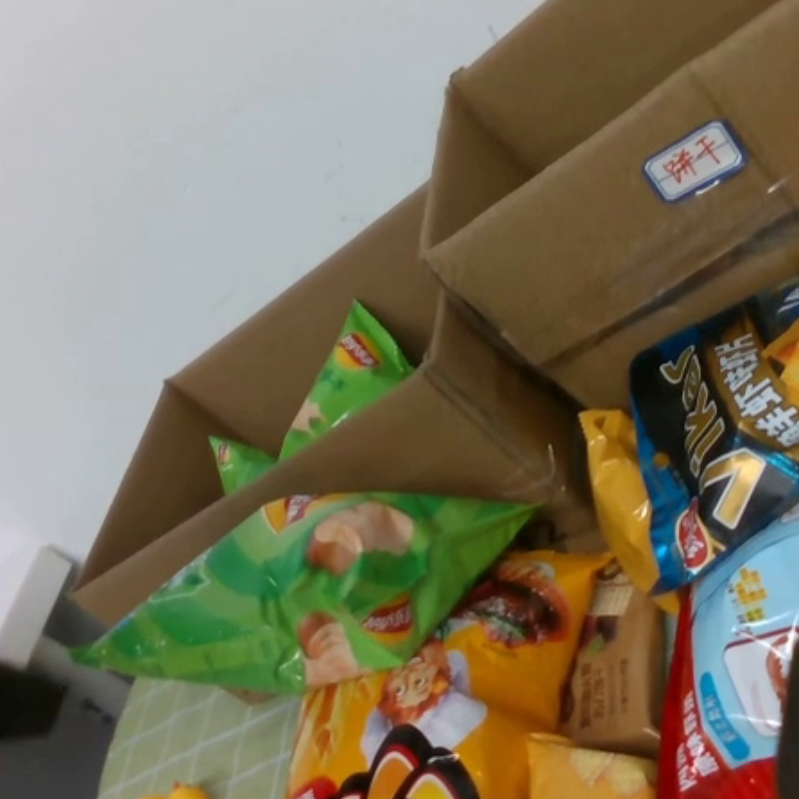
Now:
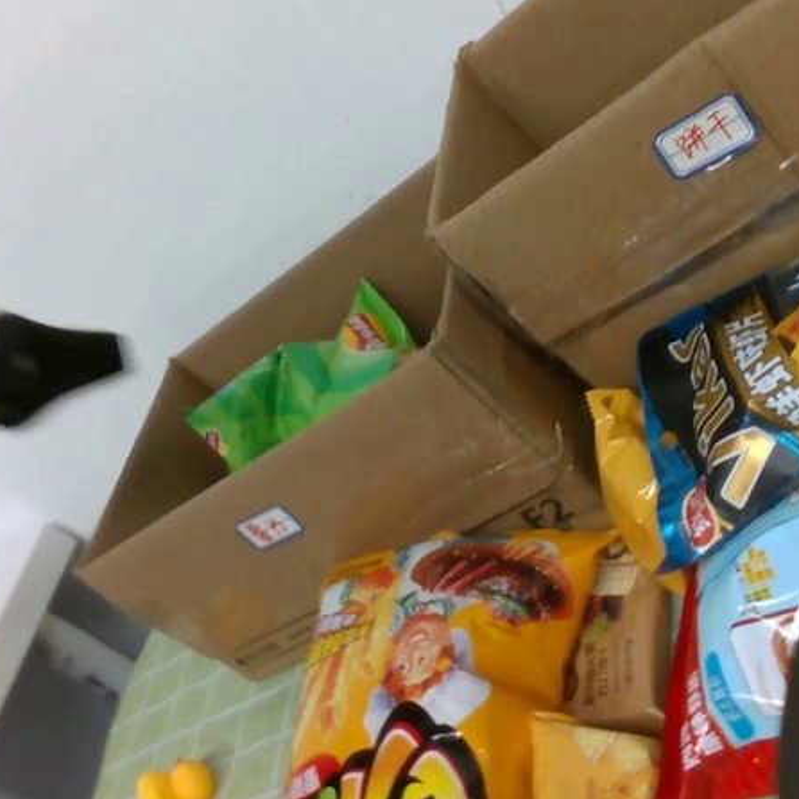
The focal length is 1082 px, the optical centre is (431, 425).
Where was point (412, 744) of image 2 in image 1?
[409, 767]
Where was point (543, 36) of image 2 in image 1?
[533, 62]
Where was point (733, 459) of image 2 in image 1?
[725, 480]
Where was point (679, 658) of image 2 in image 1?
[674, 678]
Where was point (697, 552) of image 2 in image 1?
[691, 573]
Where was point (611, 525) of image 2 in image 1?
[606, 546]
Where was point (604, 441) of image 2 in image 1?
[597, 462]
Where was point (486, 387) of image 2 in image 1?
[479, 409]
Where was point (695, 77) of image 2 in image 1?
[683, 104]
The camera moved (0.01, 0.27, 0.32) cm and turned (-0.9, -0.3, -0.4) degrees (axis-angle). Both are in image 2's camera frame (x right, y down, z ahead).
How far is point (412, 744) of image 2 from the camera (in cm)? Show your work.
In image 1: (409, 767)
Lens distortion: small
Corrected for the turn = (409, 767) rotated by (0.9, 0.3, 0.4) degrees = (412, 748)
Disparity in y = 748 − 744 = 4 px, too small to triangulate
Estimated depth ≈ 48.0 cm
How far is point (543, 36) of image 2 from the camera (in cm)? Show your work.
In image 1: (533, 62)
Lens distortion: small
Corrected for the turn = (533, 62) rotated by (0.9, 0.3, 0.4) degrees = (542, 44)
Disparity in y = 44 − 36 = 8 px, too small to triangulate
Estimated depth ≈ 61.9 cm
